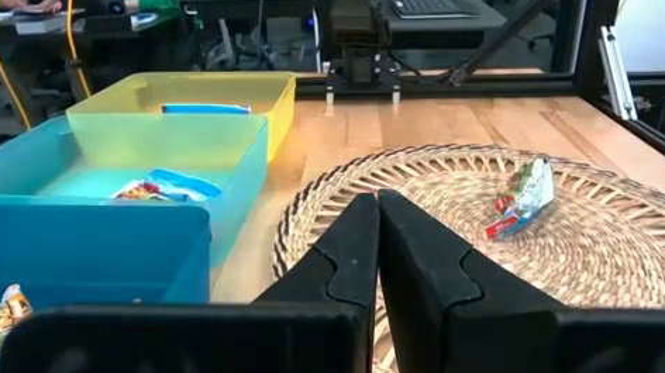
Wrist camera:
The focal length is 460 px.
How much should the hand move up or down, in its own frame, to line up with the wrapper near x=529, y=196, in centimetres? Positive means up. -13.8
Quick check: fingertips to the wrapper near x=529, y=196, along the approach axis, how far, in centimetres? 26.7
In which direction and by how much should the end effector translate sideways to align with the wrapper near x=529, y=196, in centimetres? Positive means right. 16.9
